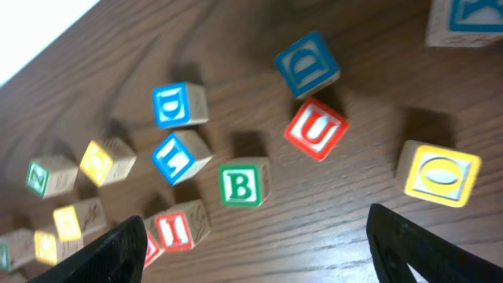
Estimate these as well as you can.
Lateral offset, tool tip to the yellow-faced cube at (108, 158), in inches? Answer: 4.8 inches left.
With depth held fixed, what translation aligns the gripper with the red-framed cube at (318, 126), in inches? Answer: 1.7 inches right, 0.5 inches up.
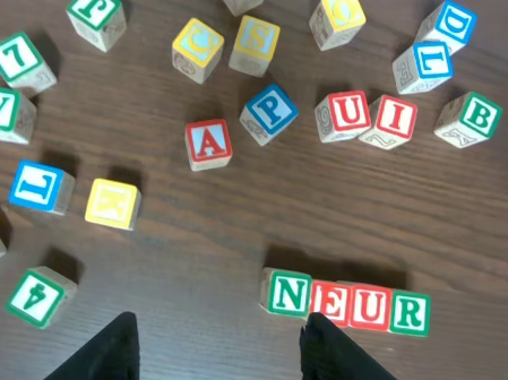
Lateral offset, tool tip to the pale wooden cube at (2, 117), in inches? Answer: 5.8 inches left.
